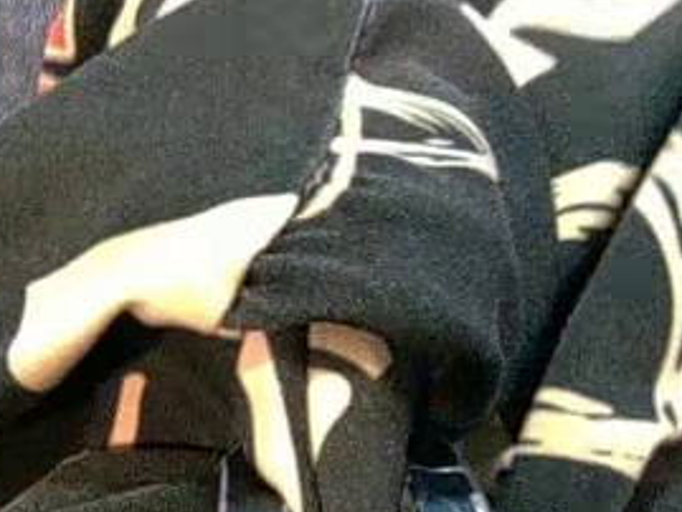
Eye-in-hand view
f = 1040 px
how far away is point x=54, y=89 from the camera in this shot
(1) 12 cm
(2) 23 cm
(1) 12 cm
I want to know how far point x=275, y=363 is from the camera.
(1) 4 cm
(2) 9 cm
(2) 9 cm
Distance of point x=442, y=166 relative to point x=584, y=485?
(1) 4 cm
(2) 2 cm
(1) 4 cm
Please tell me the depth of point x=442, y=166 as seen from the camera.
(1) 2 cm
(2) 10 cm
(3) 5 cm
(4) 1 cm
(2) 10 cm
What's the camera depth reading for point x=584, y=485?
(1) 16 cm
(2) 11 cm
(2) 11 cm
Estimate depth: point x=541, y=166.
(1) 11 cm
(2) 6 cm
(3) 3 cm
(1) 11 cm
